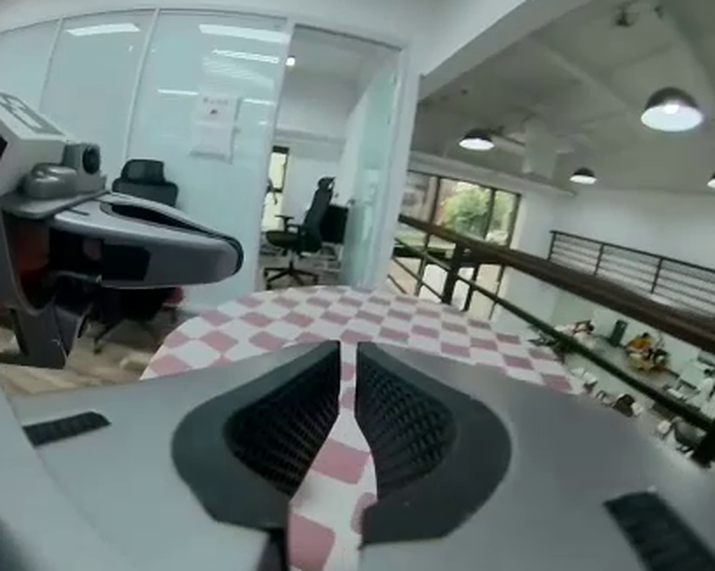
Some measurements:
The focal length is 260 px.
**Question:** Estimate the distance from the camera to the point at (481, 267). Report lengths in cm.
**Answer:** 637

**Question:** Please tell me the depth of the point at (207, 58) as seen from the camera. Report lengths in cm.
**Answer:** 127

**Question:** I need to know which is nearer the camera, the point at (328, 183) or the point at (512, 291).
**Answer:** point at (328, 183)

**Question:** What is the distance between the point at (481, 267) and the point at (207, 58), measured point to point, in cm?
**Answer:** 669

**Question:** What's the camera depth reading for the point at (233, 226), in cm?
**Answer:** 183

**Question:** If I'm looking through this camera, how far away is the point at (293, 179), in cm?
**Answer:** 458

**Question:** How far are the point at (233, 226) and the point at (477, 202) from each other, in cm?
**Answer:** 563

